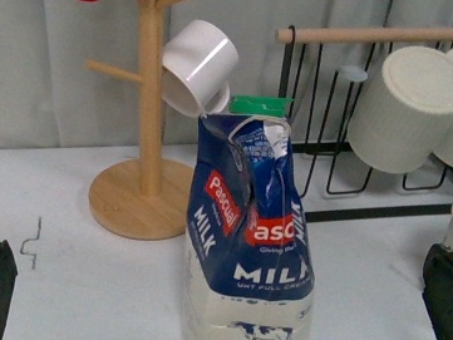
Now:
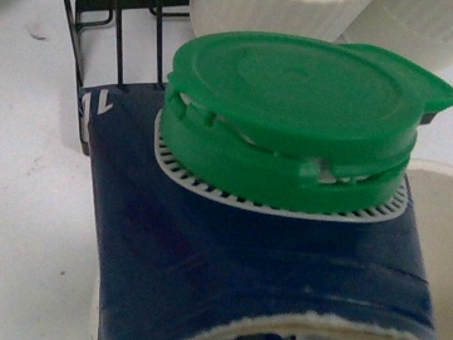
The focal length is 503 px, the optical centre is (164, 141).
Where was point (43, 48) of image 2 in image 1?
hidden
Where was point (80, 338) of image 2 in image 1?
[317, 307]
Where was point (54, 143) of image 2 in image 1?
hidden
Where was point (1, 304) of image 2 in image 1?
hidden
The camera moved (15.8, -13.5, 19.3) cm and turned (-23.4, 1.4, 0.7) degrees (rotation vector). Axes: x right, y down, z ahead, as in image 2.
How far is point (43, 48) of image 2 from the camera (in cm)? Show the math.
In image 1: hidden, so can't triangulate
Depth by eye ~ 35.0 cm
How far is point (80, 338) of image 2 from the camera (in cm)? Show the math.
In image 1: (317, 307)
Lens distortion: small
Corrected for the turn = (317, 307) rotated by (23.4, -1.4, -0.7) degrees = (298, 94)
Disparity in y = 94 - 338 = -244 px
Pixels from centre = 94 - 141 = -47 px
Depth = (focal length * move down - pixels from centre * move ahead) / disparity = (503 * (-13.5) - (-47) * 19.3) / (-244) = (-6790.5 - (-907.1)) / (-244) = -5883.4 / (-244) = 24.1 cm
